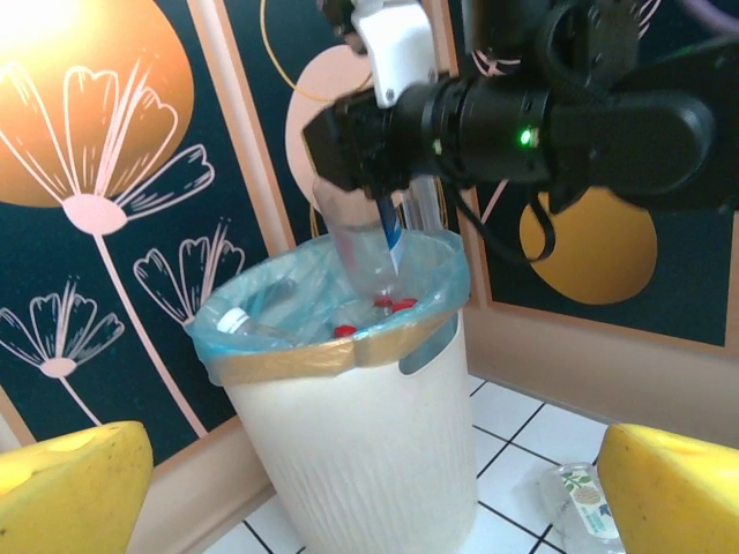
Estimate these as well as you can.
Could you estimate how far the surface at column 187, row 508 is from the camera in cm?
57.4
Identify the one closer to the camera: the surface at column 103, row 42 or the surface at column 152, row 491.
surface at column 103, row 42
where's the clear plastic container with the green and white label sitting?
on the tiled floor
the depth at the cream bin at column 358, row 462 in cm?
38.5
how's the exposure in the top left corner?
overexposed, washed out by glare
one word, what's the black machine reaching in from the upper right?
robot
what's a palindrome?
It's a word or phrase that reads the same forwards and backwards, like "level".
